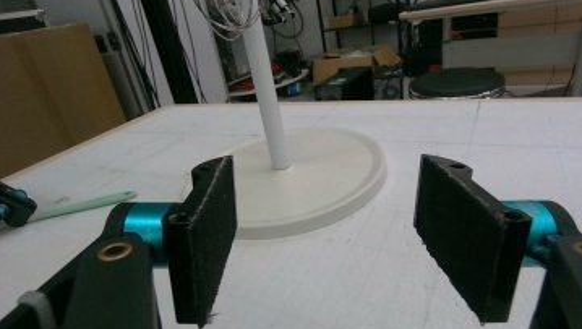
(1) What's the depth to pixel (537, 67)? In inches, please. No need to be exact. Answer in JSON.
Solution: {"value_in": 84}
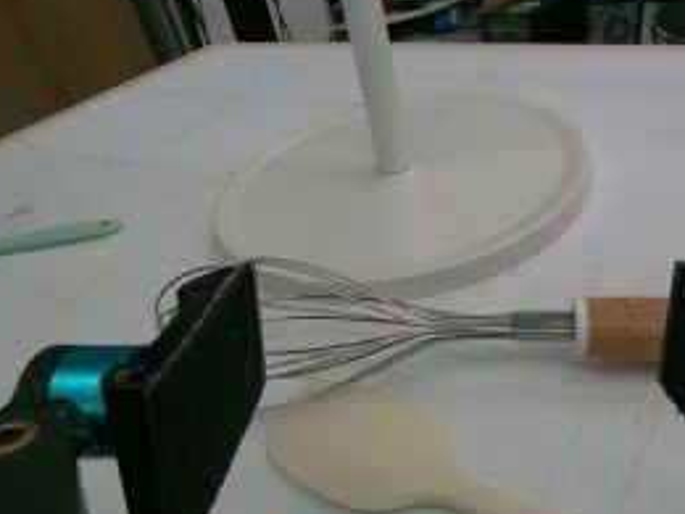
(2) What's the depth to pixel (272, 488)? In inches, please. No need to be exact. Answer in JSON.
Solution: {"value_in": 7}
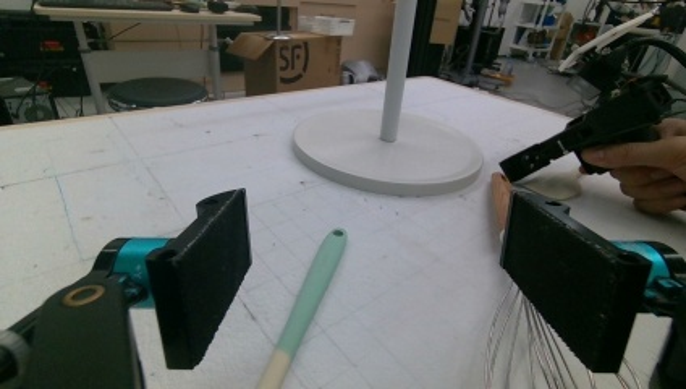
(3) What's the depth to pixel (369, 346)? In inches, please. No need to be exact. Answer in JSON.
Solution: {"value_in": 7}
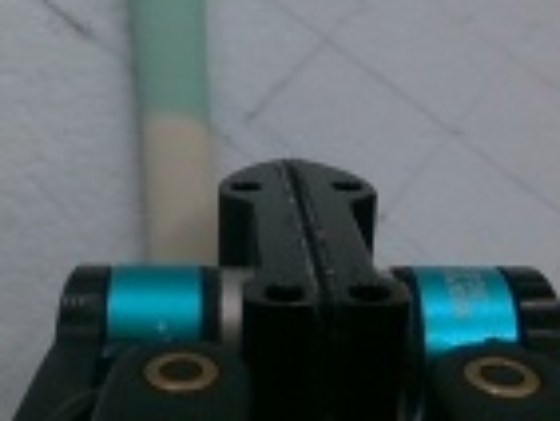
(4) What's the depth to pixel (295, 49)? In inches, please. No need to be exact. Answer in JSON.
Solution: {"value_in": 5}
